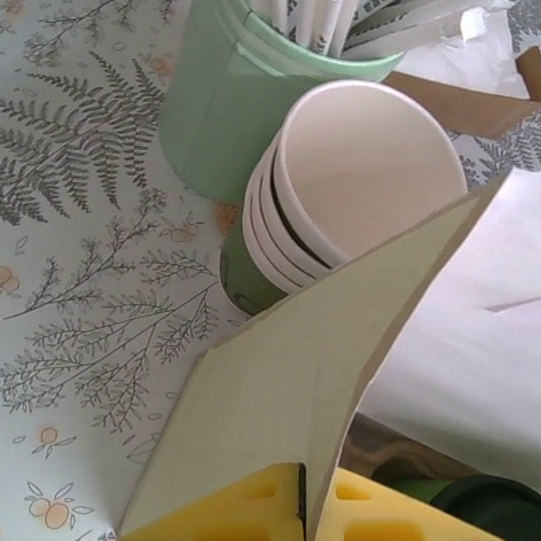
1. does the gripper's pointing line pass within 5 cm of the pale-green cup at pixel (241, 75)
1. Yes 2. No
2.
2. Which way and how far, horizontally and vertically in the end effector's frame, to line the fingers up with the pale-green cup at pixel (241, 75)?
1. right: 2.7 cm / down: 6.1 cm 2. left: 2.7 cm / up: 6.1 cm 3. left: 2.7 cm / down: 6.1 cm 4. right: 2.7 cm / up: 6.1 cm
2.
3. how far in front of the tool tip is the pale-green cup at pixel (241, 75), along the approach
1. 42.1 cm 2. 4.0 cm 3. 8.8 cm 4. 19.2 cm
4.
